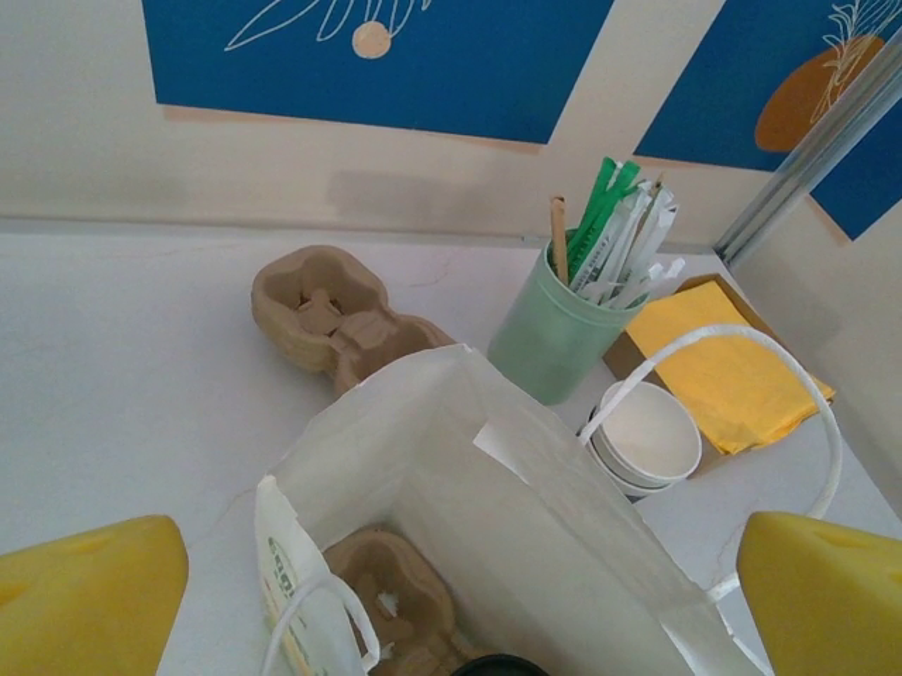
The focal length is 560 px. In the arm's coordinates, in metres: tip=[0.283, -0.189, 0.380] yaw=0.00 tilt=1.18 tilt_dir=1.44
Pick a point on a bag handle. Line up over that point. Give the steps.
Bag handle: at (327, 580)
Going straight down, the gripper lands at: (356, 668)
Offset right in the picture ≈ -0.013 m
Offset up in the picture ≈ 0.022 m
Picture right, in the arm's axes = (cos(yaw), sin(yaw)) = (cos(0.00), sin(0.00)) = (1.000, 0.000)
Picture up, in the arm's axes = (-sin(yaw), cos(yaw)) = (0.000, 1.000)
Move = offset right * picture right + offset up * picture up = -0.013 * (1.000, 0.000) + 0.022 * (0.000, 1.000) = (-0.013, 0.022) m
Target = tip + move = (0.283, -0.189) + (-0.013, 0.022) = (0.270, -0.167) m
Distance to move = sqrt((-0.013)^2 + 0.022^2) = 0.026 m
Already lined up (within 0.02 m)? 0.026 >= 0.02, so no
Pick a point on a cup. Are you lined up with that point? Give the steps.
Cup: at (553, 337)
Going straight down, the gripper lands at: (356, 668)
Offset right in the picture ≈ 0.171 m
Offset up in the picture ≈ 0.295 m
Picture right, in the arm's axes = (cos(yaw), sin(yaw)) = (cos(0.00), sin(0.00)) = (1.000, 0.000)
Picture up, in the arm's axes = (-sin(yaw), cos(yaw)) = (0.000, 1.000)
Move = offset right * picture right + offset up * picture up = 0.171 * (1.000, 0.000) + 0.295 * (0.000, 1.000) = (0.171, 0.295) m
Target = tip + move = (0.283, -0.189) + (0.171, 0.295) = (0.454, 0.106) m
Distance to move = sqrt(0.171^2 + 0.295^2) = 0.341 m
Lined up (within 0.02 m)? 0.341 >= 0.02, so no
